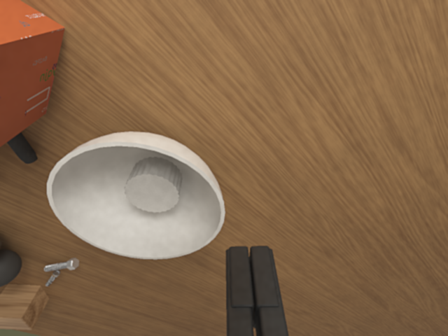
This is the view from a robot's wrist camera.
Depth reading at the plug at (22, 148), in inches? 7.4 inches.
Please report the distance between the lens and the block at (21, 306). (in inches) 12.9 inches.
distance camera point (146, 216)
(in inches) 9.2 inches.
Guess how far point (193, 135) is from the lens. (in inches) 7.7 inches.
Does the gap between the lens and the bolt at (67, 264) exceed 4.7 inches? Yes.
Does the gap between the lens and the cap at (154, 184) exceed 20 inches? No.
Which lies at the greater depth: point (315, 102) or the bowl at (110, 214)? The bowl at (110, 214).
